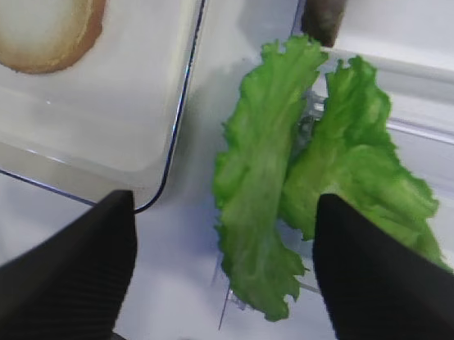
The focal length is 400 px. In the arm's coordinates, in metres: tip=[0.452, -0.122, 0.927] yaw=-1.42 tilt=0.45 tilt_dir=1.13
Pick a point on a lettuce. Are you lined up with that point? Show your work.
Lettuce: at (310, 168)
Going straight down, the gripper lands at: (236, 206)
Error right in the picture ≈ 0.013 m
Error up in the picture ≈ 0.001 m
Picture right, in the arm's axes = (cos(yaw), sin(yaw)) = (cos(-1.42), sin(-1.42)) = (0.150, -0.989)
Picture up, in the arm's axes = (-sin(yaw), cos(yaw)) = (0.989, 0.150)
Move = error right × picture right + error up × picture up = 0.013 × (0.150, -0.989) + 0.001 × (0.989, 0.150) = (0.003, -0.013) m
Target = tip + move = (0.452, -0.122) + (0.003, -0.013) = (0.455, -0.135) m
Distance to move = √(0.003² + (-0.013)²) = 0.013 m
Lined up (within 0.02 m)? 0.013 < 0.02, so yes
